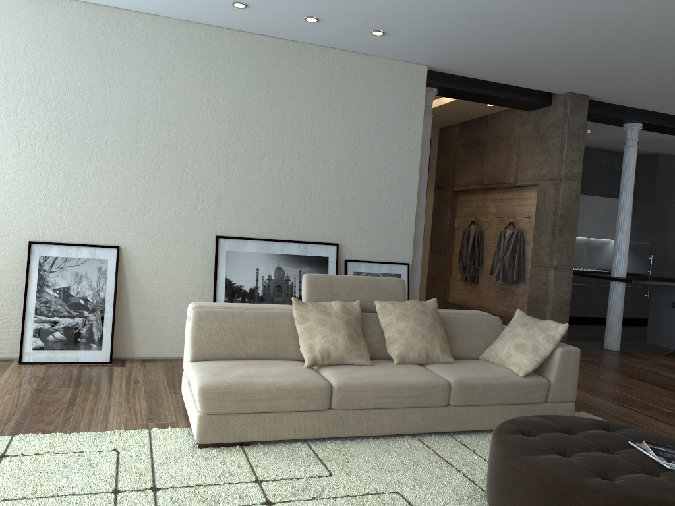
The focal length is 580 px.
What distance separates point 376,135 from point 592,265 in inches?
259

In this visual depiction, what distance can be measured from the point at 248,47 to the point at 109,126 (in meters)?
1.42

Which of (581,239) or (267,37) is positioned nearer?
(267,37)

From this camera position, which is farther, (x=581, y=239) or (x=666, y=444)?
(x=581, y=239)

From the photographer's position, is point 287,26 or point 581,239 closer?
point 287,26

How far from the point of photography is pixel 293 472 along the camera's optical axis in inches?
117

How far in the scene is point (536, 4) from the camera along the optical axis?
4.21 metres

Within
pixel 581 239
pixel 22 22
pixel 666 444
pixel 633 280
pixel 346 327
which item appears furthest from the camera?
pixel 581 239

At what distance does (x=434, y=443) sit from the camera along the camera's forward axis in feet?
11.7

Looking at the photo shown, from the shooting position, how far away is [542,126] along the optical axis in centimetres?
692

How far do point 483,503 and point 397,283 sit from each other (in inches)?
72.0

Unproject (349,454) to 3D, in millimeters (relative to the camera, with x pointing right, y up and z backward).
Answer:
(65, -1132, -3274)

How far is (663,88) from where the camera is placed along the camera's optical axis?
610 centimetres

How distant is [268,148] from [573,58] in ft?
9.55

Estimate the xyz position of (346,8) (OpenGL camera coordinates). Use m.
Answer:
(0.07, 1.91, -4.55)

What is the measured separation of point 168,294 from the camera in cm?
521

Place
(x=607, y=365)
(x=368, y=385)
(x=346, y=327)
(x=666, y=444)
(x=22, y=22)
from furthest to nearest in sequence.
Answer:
(x=607, y=365) → (x=22, y=22) → (x=346, y=327) → (x=368, y=385) → (x=666, y=444)

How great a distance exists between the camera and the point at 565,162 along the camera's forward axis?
21.5ft

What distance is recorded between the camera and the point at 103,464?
114 inches

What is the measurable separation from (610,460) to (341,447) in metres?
1.45

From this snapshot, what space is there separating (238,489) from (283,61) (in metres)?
3.94

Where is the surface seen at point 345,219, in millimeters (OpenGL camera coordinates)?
(74, 326, -5720)

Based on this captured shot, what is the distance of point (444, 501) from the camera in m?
2.78
